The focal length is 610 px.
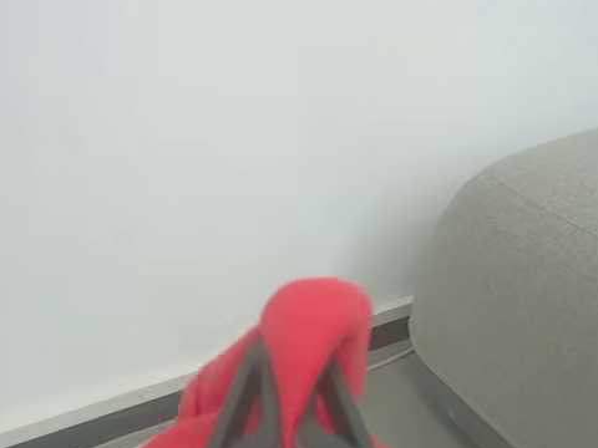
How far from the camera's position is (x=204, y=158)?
61.9 cm

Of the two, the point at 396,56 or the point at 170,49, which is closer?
the point at 170,49

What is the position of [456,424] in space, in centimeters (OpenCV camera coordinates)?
(20.9, 26.2, 76.4)

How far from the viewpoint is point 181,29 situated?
1.802ft

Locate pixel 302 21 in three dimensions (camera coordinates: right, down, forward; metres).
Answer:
(0.004, -0.189, 0.598)

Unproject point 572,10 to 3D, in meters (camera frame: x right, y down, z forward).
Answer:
(0.327, -0.254, 0.752)

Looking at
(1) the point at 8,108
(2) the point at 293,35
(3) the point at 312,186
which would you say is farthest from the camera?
(3) the point at 312,186

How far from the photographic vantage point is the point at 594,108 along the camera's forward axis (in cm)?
86.3

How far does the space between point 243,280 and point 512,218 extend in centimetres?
30.9

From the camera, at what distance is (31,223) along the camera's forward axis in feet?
1.853

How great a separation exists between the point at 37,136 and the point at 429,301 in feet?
1.415

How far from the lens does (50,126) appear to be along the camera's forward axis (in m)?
0.534

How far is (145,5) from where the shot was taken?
52.6 centimetres

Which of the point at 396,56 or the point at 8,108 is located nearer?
the point at 8,108

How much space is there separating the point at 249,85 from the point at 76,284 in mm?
265

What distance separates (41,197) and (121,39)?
15.8 cm

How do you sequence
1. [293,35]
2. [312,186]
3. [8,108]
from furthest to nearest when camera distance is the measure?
[312,186]
[293,35]
[8,108]

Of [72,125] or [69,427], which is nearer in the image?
[72,125]

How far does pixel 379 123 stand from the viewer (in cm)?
69.9

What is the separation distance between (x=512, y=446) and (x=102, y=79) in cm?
52.2

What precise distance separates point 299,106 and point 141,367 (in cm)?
35.2

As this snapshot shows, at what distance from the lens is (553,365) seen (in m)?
0.526

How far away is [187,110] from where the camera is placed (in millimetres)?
586
